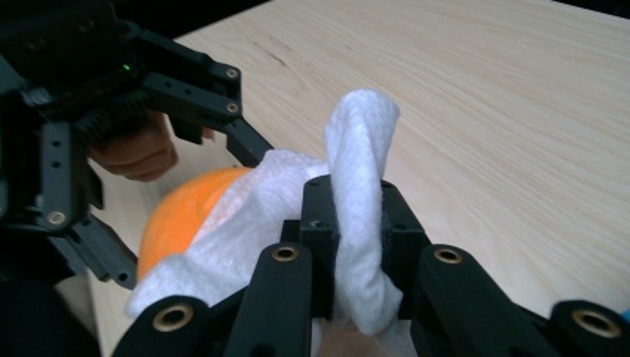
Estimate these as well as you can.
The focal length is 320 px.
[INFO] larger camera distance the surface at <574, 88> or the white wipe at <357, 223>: The surface at <574, 88>.
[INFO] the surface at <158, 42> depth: 6.4 inches.
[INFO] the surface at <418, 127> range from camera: 11.8 inches.
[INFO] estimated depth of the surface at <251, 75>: 15.7 inches.
